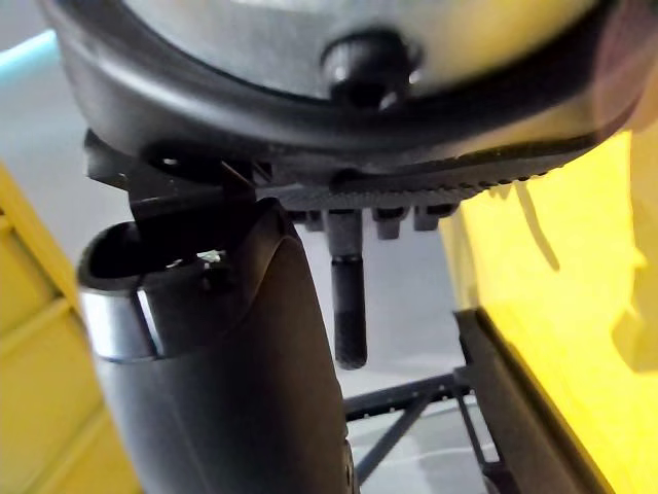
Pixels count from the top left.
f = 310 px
Is point (260, 191) nearer to the point the photo was taken from than point (152, 146)?
[a] Yes
[b] No
Answer: [b] No
please estimate depth for point (139, 97)
[a] 25 mm
[b] 116 mm
[c] 249 mm
[d] 54 mm
Answer: [d] 54 mm
Of point (291, 244) and point (537, 217), which lies nearer to the camera?
[a] point (537, 217)
[b] point (291, 244)
Answer: [b] point (291, 244)
Estimate how far from the lens point (279, 433) is.
[a] 19 mm
[b] 64 mm
[c] 34 mm
Answer: [b] 64 mm
Report the point-to-point distance between point (152, 146) and point (139, 97).
Answer: 12 mm.
Could you estimate how far point (279, 221) is from the camera?
[a] 142 mm
[b] 72 mm
Answer: [b] 72 mm
Give me the direct distance from point (537, 217) to point (279, 433).
[a] 276 mm
[b] 169 mm
Answer: [b] 169 mm
Point (279, 221) to point (291, 244), how far?
Answer: 7 mm.
